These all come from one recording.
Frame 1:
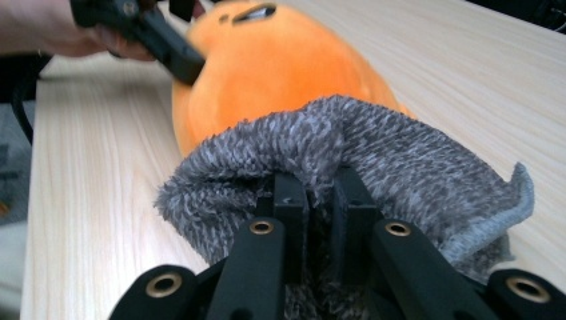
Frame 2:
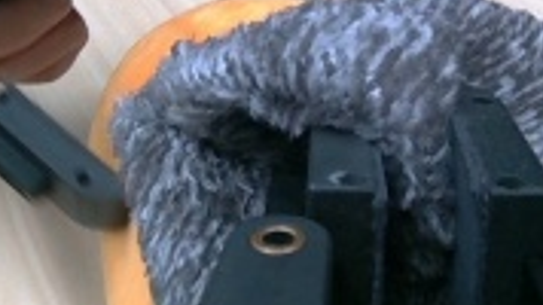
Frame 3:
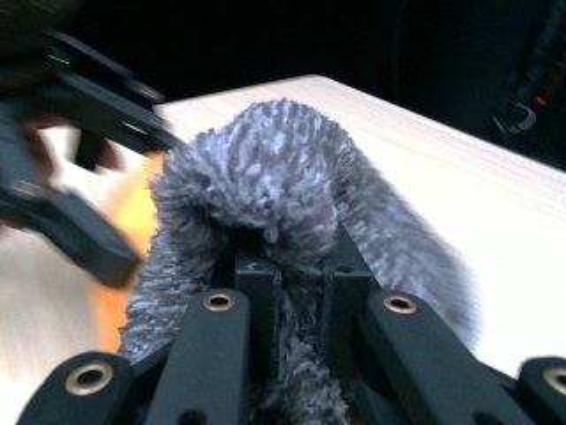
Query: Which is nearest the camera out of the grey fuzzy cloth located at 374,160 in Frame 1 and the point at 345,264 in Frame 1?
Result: The point at 345,264 in Frame 1 is nearer.
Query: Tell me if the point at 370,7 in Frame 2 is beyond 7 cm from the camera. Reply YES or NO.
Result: YES
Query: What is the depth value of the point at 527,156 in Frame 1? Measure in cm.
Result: The depth is 22.3 cm.
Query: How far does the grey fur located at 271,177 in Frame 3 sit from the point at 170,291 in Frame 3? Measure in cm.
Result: Around 3.4 cm, point to point.
